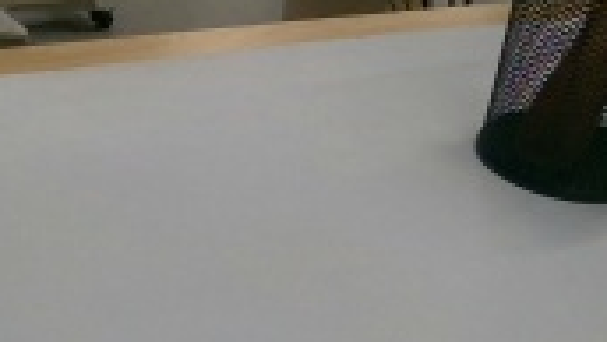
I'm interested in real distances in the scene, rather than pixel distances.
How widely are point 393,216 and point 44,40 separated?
194.1 centimetres

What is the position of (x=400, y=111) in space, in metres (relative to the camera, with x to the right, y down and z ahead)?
(0.052, -0.032, 0.426)

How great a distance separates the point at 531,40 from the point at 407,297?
0.133 m

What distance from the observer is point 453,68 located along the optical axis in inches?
19.27

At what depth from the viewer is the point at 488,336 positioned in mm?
267

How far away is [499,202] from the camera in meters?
0.349

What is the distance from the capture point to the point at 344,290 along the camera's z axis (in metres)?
0.281

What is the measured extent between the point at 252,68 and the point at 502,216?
0.610 ft

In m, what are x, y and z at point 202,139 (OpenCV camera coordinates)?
(-0.050, -0.015, 0.375)

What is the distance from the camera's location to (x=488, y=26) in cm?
57.1

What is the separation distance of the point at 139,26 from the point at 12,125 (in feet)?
5.975

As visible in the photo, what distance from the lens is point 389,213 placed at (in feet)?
1.090

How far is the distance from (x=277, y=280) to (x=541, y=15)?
0.523ft

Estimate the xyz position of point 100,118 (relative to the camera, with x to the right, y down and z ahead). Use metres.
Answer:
(-0.104, -0.027, 0.385)

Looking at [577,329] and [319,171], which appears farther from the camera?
[319,171]

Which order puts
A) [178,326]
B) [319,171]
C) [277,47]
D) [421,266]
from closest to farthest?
1. [178,326]
2. [421,266]
3. [319,171]
4. [277,47]

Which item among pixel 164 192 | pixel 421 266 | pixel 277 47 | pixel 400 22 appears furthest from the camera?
pixel 400 22

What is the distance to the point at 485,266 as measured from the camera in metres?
0.304

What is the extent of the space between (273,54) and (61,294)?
259mm

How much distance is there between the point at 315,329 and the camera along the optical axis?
260mm

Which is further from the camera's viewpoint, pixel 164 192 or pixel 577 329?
pixel 164 192

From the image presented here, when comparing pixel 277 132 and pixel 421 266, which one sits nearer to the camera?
pixel 421 266

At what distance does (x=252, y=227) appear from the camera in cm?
31.1
